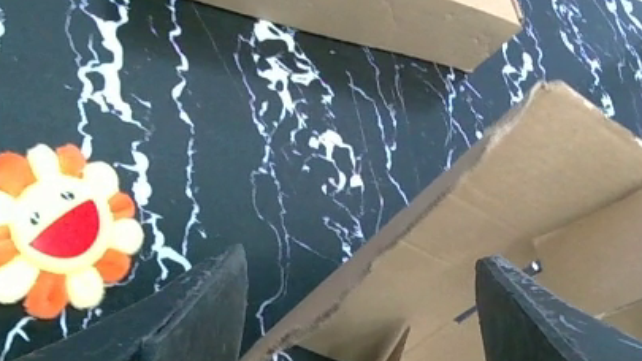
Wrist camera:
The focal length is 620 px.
Q: Is the orange flower toy at x=45, y=230 positioned less than 10 centimetres from the arm's fingertips?
A: no
